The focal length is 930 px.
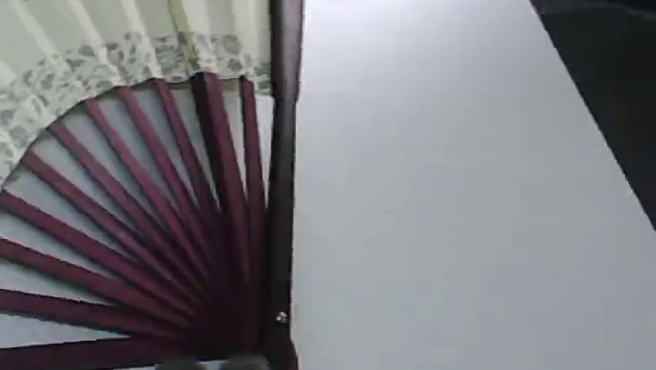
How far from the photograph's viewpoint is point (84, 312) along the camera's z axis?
0.318 m

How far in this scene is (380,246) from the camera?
1.469 feet

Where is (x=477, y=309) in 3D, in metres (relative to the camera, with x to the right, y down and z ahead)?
(0.073, 0.062, 0.478)

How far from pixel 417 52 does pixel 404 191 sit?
0.104 metres

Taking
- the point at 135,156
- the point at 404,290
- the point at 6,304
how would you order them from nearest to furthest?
the point at 6,304 < the point at 135,156 < the point at 404,290

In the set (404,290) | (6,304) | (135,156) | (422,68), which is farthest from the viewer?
(422,68)

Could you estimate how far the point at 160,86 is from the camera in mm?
391

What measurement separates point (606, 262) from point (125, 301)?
0.345 m

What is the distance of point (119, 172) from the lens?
14.17 inches

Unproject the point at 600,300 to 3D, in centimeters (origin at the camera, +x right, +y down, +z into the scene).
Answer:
(15.2, 6.6, 55.8)

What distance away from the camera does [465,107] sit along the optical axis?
552 millimetres

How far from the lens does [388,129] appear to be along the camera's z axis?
0.494 meters

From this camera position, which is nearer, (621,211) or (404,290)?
(404,290)

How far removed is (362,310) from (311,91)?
4.46 inches

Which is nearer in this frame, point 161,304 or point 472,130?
point 161,304

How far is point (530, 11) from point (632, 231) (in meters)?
0.161

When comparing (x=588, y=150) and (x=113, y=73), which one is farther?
(x=588, y=150)

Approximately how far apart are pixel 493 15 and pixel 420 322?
25.9cm

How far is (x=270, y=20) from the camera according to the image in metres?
0.467

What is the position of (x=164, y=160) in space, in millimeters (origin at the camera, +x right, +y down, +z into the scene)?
(-65, -10, 371)

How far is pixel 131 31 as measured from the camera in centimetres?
39.7

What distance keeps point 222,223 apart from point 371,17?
0.204 metres

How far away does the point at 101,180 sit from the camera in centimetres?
34.8
